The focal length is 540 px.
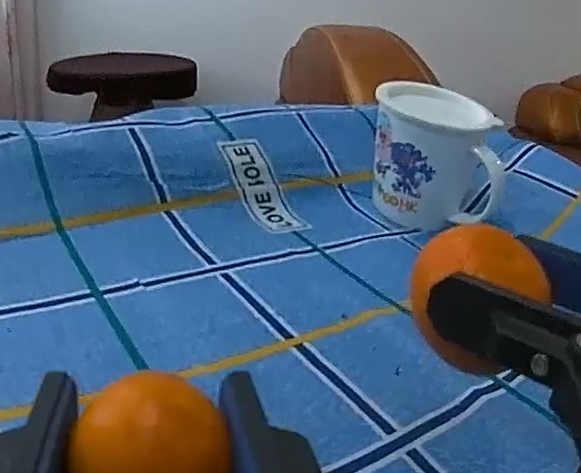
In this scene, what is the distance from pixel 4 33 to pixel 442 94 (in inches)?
80.43

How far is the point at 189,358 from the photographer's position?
247 millimetres

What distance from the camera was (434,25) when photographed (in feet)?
7.90

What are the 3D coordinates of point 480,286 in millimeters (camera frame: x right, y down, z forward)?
(50, 12, 132)

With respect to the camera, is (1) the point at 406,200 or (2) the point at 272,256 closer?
(2) the point at 272,256

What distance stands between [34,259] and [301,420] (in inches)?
7.55

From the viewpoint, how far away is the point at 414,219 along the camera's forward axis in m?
0.42

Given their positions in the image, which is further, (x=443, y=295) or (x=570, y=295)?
(x=570, y=295)

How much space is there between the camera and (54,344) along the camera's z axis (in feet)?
0.78

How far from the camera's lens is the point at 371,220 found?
42.9cm

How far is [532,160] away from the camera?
18.36 inches

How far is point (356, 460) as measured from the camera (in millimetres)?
205

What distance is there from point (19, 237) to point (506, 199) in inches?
15.28

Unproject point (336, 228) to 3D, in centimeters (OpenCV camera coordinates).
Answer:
(3.5, -0.6, 40.3)

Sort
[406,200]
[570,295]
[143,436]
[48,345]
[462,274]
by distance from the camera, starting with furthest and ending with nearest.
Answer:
[406,200], [48,345], [570,295], [462,274], [143,436]

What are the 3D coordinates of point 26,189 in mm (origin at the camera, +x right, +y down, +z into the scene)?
(-177, -34, 330)

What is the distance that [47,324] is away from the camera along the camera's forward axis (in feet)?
0.82

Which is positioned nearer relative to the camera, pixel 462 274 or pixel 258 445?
pixel 258 445

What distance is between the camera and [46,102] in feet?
7.42

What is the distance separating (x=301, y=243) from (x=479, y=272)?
0.23m

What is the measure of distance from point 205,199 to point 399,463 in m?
0.24

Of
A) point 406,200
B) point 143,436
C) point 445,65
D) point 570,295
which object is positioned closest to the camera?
point 143,436

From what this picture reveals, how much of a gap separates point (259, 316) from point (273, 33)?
231.1 cm
